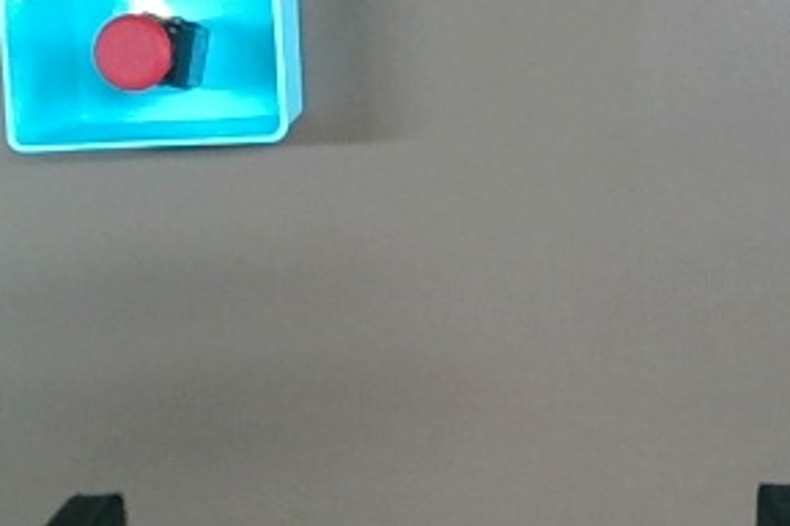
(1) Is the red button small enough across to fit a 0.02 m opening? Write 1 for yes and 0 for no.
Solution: 0
